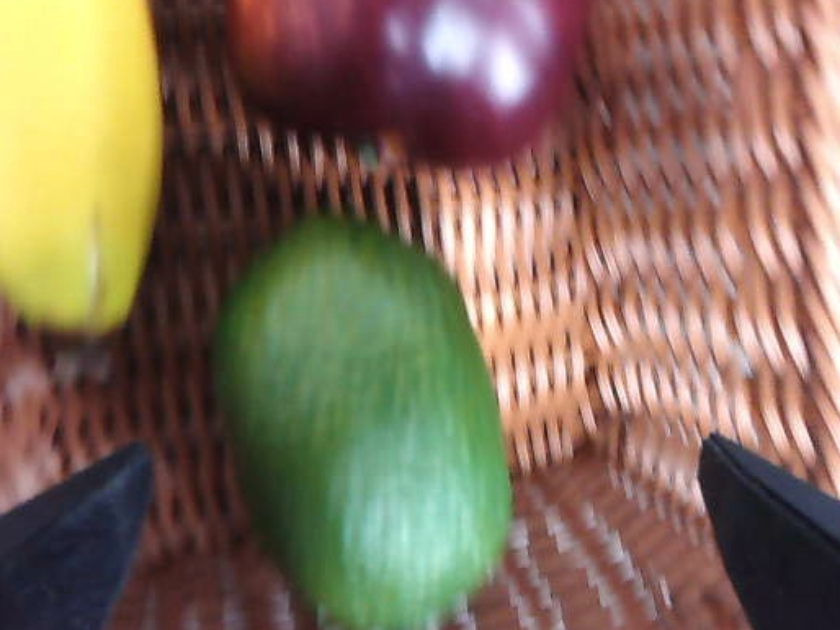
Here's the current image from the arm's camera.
Question: Could you tell me how far to the left or right the yellow banana is from the fingers? Use inches. Answer in JSON. Positive means right.
Answer: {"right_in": -2.5}

Question: how far is the wicker basket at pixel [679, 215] away from the gripper tips
Use inches. Answer in JSON.
Answer: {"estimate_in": 3.1}

Question: In the gripper's own frame, what is the left/right and up/down move toward the dark purple-maroon fruit? Use inches. Answer in JSON. Positive means right and up.
Answer: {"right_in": 0.0, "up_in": 2.7}

Question: Please find the distance between the avocado and the gripper's fingertips. Use inches. Answer in JSON.
Answer: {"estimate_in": 0.5}

Question: Robot, how far forward along the tool axis is the dark purple-maroon fruit from your fingertips? Use inches. Answer in JSON.
Answer: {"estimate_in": 0.6}

